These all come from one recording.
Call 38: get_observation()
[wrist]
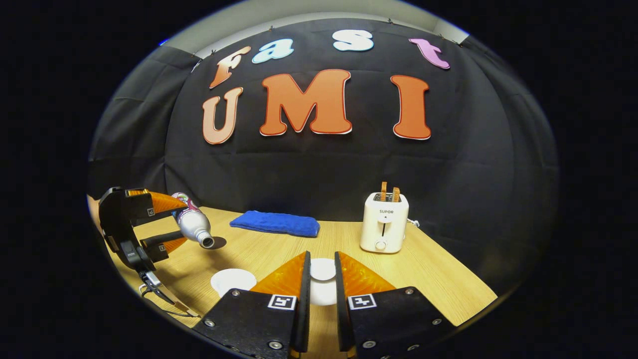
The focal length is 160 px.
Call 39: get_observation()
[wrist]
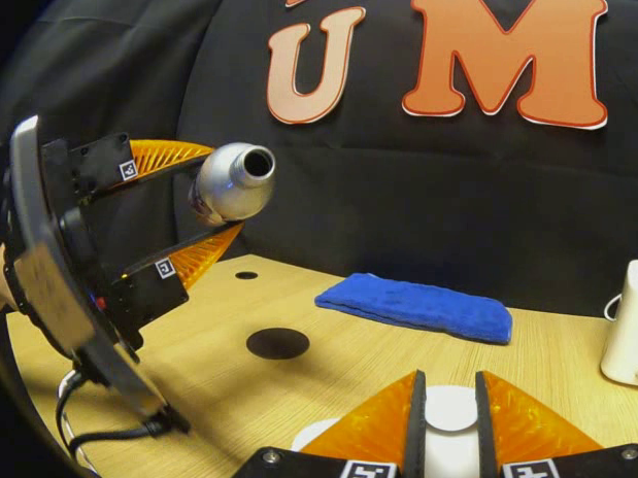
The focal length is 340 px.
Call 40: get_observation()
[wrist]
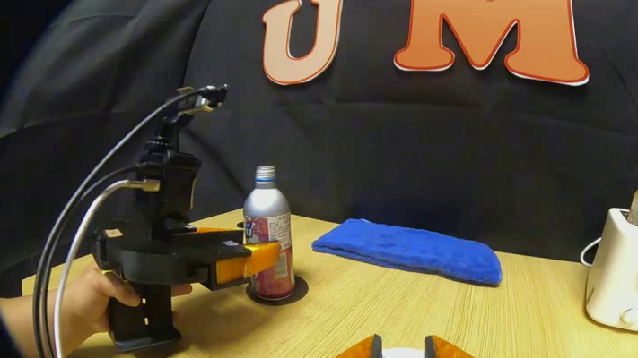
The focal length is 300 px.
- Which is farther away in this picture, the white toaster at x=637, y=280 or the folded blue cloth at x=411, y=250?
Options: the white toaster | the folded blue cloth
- the folded blue cloth
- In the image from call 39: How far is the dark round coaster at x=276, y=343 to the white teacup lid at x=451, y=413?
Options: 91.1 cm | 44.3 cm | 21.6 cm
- 44.3 cm
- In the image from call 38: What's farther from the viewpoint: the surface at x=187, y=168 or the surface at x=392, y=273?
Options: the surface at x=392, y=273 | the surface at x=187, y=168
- the surface at x=187, y=168
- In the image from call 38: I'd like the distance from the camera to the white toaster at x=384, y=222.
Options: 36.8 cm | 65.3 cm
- 36.8 cm
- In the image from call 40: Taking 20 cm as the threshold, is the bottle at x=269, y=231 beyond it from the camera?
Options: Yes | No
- Yes
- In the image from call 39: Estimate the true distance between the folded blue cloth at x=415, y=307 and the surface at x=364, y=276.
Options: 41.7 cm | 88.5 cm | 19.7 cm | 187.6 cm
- 19.7 cm
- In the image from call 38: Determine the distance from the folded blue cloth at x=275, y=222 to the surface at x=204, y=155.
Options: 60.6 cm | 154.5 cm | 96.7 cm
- 60.6 cm
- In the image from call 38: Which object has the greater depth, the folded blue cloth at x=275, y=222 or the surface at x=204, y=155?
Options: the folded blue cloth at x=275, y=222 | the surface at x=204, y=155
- the surface at x=204, y=155
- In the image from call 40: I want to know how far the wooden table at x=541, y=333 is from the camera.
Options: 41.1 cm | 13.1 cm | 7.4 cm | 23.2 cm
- 23.2 cm
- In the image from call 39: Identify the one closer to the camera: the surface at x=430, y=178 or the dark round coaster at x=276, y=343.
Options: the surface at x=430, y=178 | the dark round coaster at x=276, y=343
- the dark round coaster at x=276, y=343
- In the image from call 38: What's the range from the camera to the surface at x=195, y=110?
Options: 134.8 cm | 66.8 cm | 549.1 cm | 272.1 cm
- 66.8 cm
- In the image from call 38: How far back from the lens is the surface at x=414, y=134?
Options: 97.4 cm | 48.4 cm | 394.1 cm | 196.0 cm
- 48.4 cm
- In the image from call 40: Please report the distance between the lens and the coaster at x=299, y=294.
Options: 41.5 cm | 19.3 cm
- 41.5 cm
